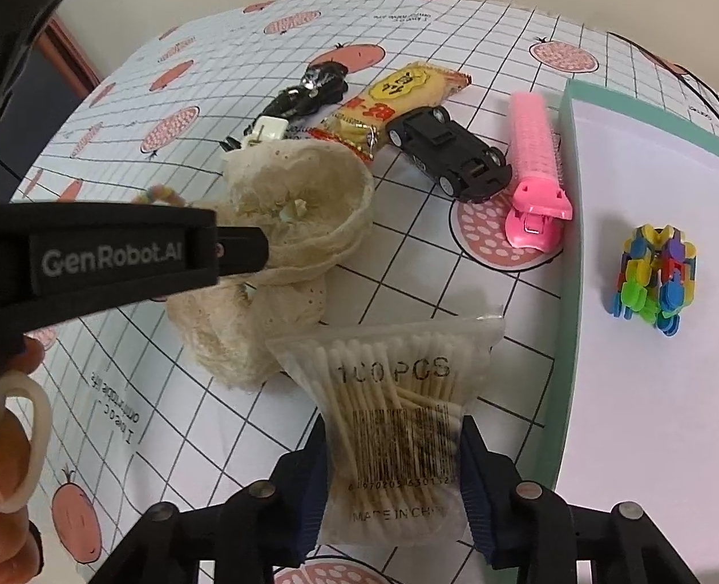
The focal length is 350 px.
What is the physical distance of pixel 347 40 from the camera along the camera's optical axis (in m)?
0.286

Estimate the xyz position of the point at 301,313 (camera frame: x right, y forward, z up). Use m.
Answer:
(-0.024, 0.147, -0.009)

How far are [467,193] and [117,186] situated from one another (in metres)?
0.316

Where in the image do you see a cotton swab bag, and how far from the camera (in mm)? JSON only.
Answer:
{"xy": [394, 402], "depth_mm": 110}

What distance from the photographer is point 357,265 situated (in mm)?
173

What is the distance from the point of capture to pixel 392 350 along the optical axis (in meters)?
0.118

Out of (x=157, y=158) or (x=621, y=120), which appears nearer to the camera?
(x=621, y=120)

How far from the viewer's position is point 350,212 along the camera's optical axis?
0.512 ft

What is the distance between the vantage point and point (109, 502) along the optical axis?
15.0 cm

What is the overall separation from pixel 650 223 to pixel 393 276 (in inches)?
5.92

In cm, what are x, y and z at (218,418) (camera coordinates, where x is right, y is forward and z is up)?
(-7.1, 15.6, -6.0)

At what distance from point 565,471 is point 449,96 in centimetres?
22.8

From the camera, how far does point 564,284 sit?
142mm

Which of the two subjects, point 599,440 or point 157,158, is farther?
point 157,158

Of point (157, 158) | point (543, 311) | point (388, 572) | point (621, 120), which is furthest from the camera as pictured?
point (157, 158)

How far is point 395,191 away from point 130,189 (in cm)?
24.3

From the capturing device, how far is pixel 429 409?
108 millimetres

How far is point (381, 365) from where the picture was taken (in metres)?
0.116
